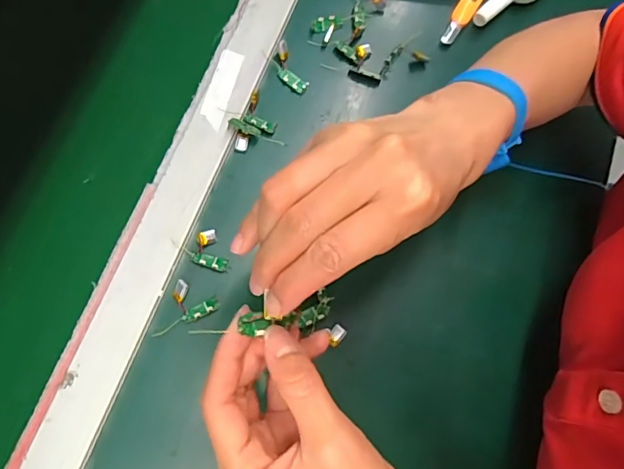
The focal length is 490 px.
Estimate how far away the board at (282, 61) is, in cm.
42.6
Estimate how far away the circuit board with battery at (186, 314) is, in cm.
36.3
